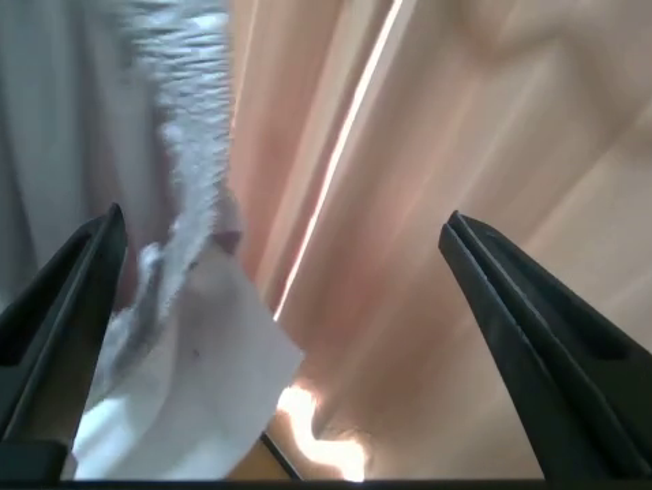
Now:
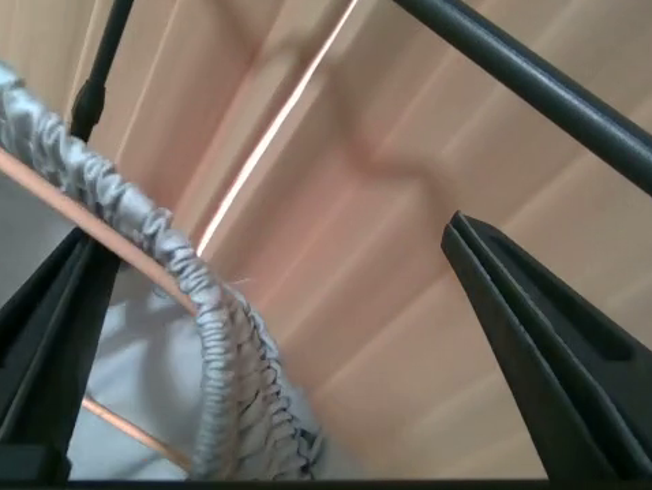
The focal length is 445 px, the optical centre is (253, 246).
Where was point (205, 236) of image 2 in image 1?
[329, 175]
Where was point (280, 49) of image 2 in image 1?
out of view
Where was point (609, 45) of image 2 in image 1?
out of view
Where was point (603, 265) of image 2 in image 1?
out of view
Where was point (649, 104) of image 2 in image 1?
out of view
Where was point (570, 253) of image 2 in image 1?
out of view
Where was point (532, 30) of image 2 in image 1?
out of view
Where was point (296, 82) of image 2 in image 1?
out of view
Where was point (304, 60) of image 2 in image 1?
out of view
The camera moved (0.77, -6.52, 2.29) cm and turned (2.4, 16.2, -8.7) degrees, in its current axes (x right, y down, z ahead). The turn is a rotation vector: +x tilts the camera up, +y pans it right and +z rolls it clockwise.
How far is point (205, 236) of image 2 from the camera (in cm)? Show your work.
In image 1: (329, 175)
Lens distortion: small
Without the rotation = (329, 175) rotated by (-2.4, -16.2, 8.7) degrees = (211, 197)
Disparity in y = 197 - 236 = -39 px
Pixels from centre = 197 - 246 = -49 px
Depth = (focal length × move down - pixels from centre × move ahead) / disparity = (445 × (-6.52) - (-49) × 2.29) / (-39) = (-2901.4 - (-112.21)) / (-39) = -2789.19 / (-39) = 71.5 cm
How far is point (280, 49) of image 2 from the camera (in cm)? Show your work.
In image 1: out of view, so can't triangulate
Depth by eye ≈ 51.8 cm
